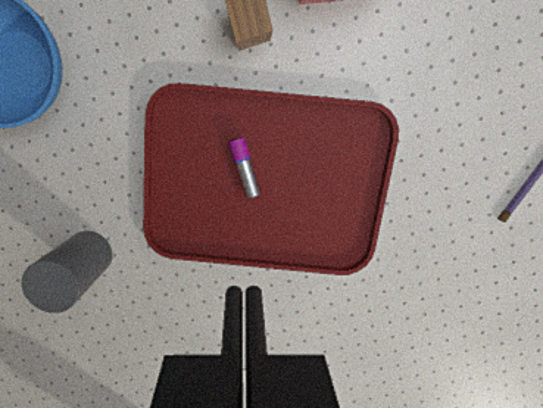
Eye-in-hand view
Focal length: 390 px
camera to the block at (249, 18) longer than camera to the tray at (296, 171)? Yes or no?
No.

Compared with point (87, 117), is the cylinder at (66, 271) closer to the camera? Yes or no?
Yes.

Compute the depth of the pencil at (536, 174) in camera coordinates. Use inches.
13.7 in.

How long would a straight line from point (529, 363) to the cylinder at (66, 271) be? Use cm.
44.5 cm.

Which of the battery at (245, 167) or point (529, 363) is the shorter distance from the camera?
The battery at (245, 167).

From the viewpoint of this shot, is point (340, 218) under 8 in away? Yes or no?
No.

